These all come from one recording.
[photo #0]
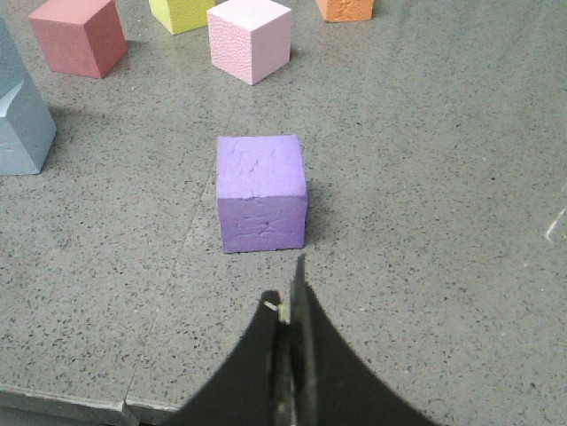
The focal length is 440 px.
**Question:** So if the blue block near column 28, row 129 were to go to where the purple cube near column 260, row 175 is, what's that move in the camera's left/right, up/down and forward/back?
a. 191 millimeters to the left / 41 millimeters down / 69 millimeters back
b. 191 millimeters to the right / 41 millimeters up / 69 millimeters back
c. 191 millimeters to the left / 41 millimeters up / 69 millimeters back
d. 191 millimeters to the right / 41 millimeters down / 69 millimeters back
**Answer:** d. 191 millimeters to the right / 41 millimeters down / 69 millimeters back

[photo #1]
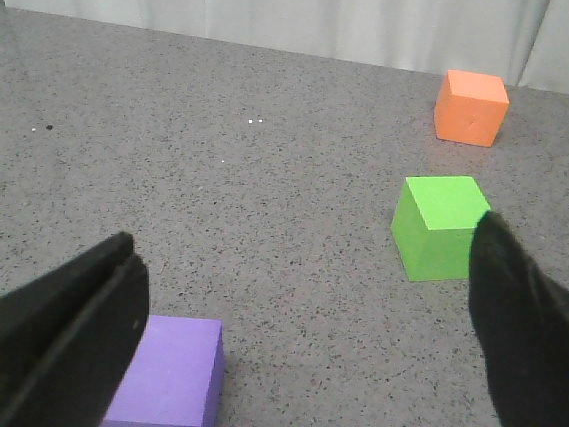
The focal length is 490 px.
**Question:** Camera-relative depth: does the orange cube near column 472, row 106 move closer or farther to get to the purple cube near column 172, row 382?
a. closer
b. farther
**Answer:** a. closer

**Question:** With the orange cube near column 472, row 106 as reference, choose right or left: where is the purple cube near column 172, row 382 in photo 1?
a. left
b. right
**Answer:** a. left

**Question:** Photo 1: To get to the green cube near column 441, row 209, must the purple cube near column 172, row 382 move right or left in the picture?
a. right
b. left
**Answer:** a. right

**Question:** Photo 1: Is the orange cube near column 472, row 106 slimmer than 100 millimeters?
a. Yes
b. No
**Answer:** a. Yes

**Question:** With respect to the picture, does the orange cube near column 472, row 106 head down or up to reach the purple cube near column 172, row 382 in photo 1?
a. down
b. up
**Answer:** a. down

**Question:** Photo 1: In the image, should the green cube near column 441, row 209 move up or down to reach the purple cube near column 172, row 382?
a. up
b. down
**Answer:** b. down

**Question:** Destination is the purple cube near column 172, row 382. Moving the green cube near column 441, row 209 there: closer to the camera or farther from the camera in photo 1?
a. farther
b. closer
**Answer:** b. closer

